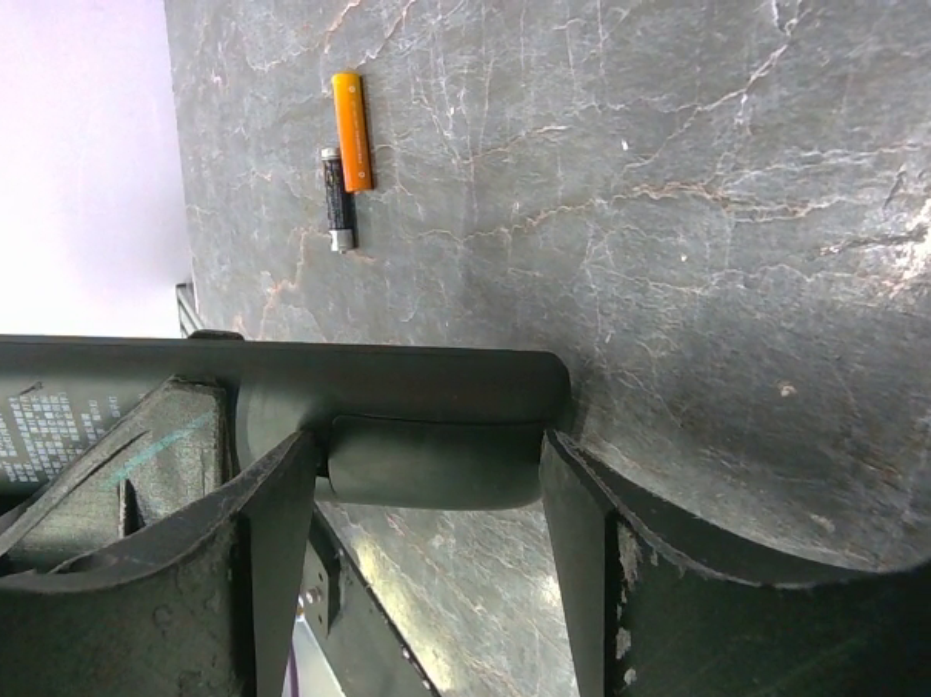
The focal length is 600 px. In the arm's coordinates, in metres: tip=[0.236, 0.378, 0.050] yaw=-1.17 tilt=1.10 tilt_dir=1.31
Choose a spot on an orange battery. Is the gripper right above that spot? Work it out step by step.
Orange battery: pixel (348, 93)
Where the gripper would land: (426, 443)
Error right in the picture ~ -0.105 m
Error up in the picture ~ 0.094 m
Picture right, in the arm's axes = (cos(yaw), sin(yaw)) = (cos(-1.17), sin(-1.17)) = (0.390, -0.921)
Picture up, in the arm's axes = (-sin(yaw), cos(yaw)) = (0.921, 0.390)
Move = error right * picture right + error up * picture up = -0.105 * (0.390, -0.921) + 0.094 * (0.921, 0.390) = (0.046, 0.133) m
Goal = tip + move = (0.236, 0.378) + (0.046, 0.133) = (0.282, 0.511) m
Length of the move = sqrt(0.046**2 + 0.133**2) = 0.141 m
Lined up (within 0.02 m)? 0.141 >= 0.02, so no
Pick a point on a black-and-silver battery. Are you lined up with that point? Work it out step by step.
Black-and-silver battery: pixel (337, 199)
Where the gripper would land: (426, 443)
Error right in the picture ~ -0.122 m
Error up in the picture ~ 0.056 m
Picture right, in the arm's axes = (cos(yaw), sin(yaw)) = (cos(-1.17), sin(-1.17)) = (0.390, -0.921)
Picture up, in the arm's axes = (-sin(yaw), cos(yaw)) = (0.921, 0.390)
Move = error right * picture right + error up * picture up = -0.122 * (0.390, -0.921) + 0.056 * (0.921, 0.390) = (0.004, 0.134) m
Goal = tip + move = (0.236, 0.378) + (0.004, 0.134) = (0.240, 0.512) m
Length of the move = sqrt(0.004**2 + 0.134**2) = 0.134 m
Lined up (within 0.02 m)? 0.134 >= 0.02, so no
